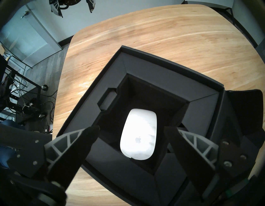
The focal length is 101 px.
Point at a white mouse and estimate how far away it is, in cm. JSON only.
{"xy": [139, 134], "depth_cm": 16.4}
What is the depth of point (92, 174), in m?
0.13
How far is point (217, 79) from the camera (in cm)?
30.4
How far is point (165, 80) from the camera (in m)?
0.17
